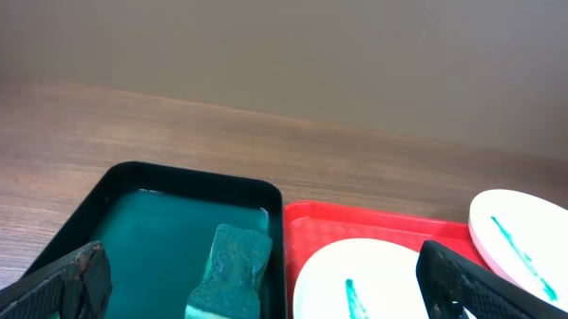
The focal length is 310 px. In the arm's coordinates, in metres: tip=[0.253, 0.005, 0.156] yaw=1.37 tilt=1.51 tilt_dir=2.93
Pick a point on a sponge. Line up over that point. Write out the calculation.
Sponge: at (224, 298)
Where the gripper would land: below the image
Error right in the image ≈ -0.006 m
Error up in the image ≈ 0.077 m
Image right, in the arm's axes = (cos(yaw), sin(yaw)) = (cos(1.37), sin(1.37)) = (0.199, 0.980)
Image up, in the arm's axes = (-sin(yaw), cos(yaw)) = (-0.980, 0.199)
Move = error right × image right + error up × image up = -0.006 × (0.199, 0.980) + 0.077 × (-0.980, 0.199) = (-0.077, 0.009) m
New position = tip + move = (0.253, 0.005) + (-0.077, 0.009) = (0.176, 0.014) m
Length of the move = √((-0.077)² + 0.009²) = 0.078 m
Lined up before moving (within 0.02 m)? 0.078 ≥ 0.02, so no
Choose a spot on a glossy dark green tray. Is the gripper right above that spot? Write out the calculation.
Glossy dark green tray: at (155, 208)
Where the gripper would land: below the image
Error right in the image ≈ -0.092 m
Error up in the image ≈ 0.192 m
Image right, in the arm's axes = (cos(yaw), sin(yaw)) = (cos(1.37), sin(1.37)) = (0.199, 0.980)
Image up, in the arm's axes = (-sin(yaw), cos(yaw)) = (-0.980, 0.199)
Move = error right × image right + error up × image up = -0.092 × (0.199, 0.980) + 0.192 × (-0.980, 0.199) = (-0.206, -0.052) m
New position = tip + move = (0.253, 0.005) + (-0.206, -0.052) = (0.047, -0.047) m
Length of the move = √((-0.206)² + (-0.052)²) = 0.212 m
Lined up (within 0.02 m)? 0.212 ≥ 0.02, so no
